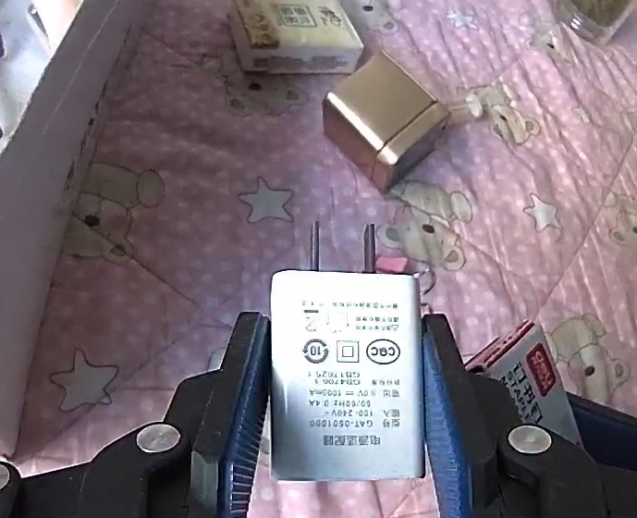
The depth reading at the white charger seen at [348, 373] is 108 mm.
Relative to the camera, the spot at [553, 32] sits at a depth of 456 mm.
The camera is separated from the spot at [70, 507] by 74 mm.
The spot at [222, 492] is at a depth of 78 mm.
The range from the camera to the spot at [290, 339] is 110 mm.
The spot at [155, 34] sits 322 mm from the camera.
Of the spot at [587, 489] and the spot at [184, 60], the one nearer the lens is the spot at [587, 489].
